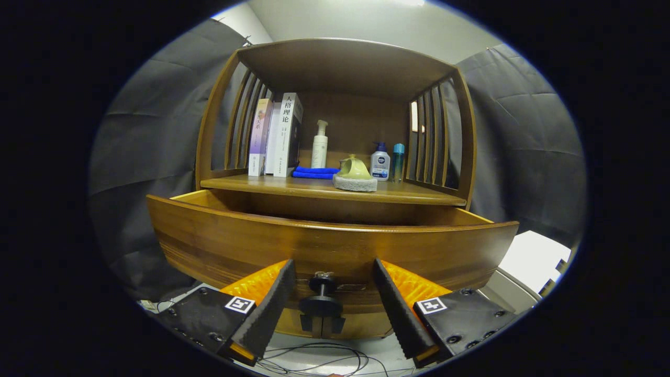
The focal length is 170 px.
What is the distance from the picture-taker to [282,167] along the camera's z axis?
398 mm

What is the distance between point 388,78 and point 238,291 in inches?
22.85

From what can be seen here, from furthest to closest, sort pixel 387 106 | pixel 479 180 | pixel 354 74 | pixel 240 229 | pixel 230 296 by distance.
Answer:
1. pixel 479 180
2. pixel 387 106
3. pixel 354 74
4. pixel 240 229
5. pixel 230 296

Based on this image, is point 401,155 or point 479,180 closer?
point 401,155

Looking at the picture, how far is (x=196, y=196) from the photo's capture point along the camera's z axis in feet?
0.686

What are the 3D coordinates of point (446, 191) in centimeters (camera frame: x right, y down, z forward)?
(24.0, -0.9, 33.1)

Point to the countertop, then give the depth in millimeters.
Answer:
(419, 196), 280 millimeters

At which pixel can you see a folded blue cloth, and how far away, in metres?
[313,170], 0.425 metres

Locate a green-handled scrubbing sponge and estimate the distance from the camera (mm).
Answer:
(355, 176), 274 mm

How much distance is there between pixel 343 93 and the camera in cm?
51.7

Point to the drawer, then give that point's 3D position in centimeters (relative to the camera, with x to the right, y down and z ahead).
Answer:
[324,246], at (-1.2, 4.8, 13.7)

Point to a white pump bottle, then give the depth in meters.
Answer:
(320,147), 0.465 meters

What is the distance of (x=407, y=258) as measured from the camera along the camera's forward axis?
0.461 feet

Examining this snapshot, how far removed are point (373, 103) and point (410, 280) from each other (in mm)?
633

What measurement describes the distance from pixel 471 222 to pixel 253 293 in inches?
11.81

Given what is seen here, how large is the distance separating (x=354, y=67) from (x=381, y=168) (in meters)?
0.353

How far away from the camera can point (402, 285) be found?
3.74 inches

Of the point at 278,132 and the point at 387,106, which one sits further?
the point at 387,106

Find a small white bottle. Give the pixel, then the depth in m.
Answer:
(381,163), 0.494 m

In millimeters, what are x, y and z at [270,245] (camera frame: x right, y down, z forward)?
(-61, 51, 137)

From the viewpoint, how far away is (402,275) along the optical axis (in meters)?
0.108

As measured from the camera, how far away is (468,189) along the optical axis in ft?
0.850

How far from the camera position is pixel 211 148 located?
0.257m
